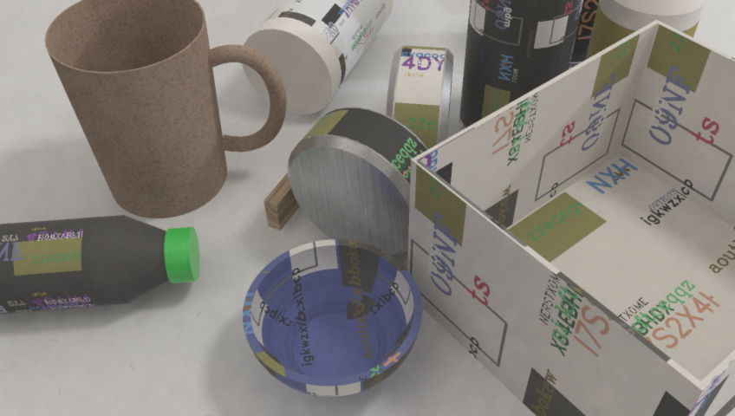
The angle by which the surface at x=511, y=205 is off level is 90 degrees.
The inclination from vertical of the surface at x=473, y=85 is 0 degrees.
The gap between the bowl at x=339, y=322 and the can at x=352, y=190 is 0.7 in.
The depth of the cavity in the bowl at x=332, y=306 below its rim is 1.4 in.
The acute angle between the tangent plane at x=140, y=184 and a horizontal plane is 87 degrees.
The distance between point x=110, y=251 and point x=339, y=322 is 4.9 in.
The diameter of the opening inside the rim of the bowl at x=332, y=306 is 3.1 in.
